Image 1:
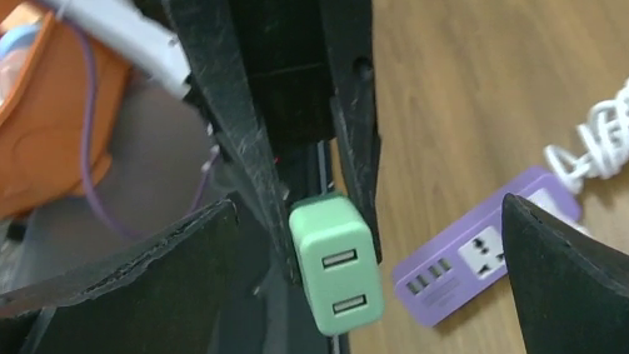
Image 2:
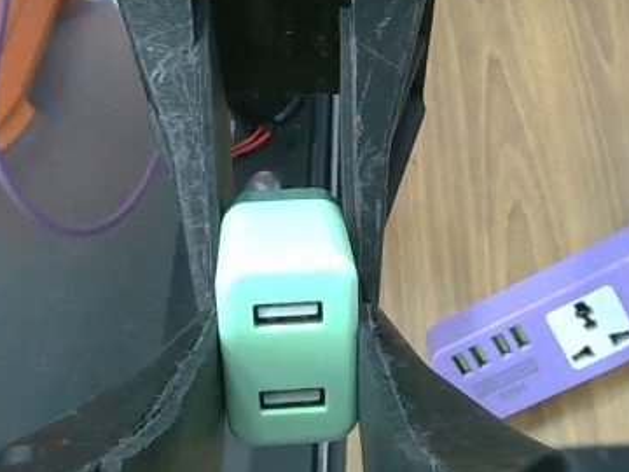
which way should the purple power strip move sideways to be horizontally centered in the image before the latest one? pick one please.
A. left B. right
A.
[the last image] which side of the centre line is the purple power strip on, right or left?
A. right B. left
A.
